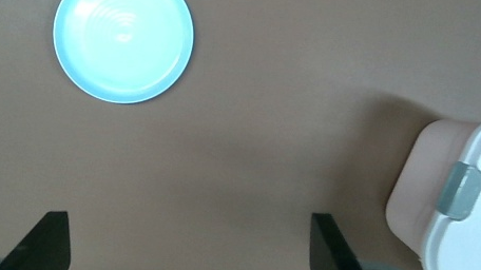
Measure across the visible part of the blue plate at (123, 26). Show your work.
Real size ~ 18.6 cm
Edges: (54, 34), (193, 34)
Size in pixels = 193 - 54 = 139 px
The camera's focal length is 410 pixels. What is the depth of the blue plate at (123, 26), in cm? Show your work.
Depth = focal length * real size / size in pixels = 410 * 18.6 / 139 = 54.9 cm
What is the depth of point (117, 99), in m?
0.561
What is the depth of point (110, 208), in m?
0.577
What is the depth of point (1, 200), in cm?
55.8
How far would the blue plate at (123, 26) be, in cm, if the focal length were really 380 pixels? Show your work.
Depth = focal length * real size / size in pixels = 380 * 18.6 / 139 = 50.8 cm
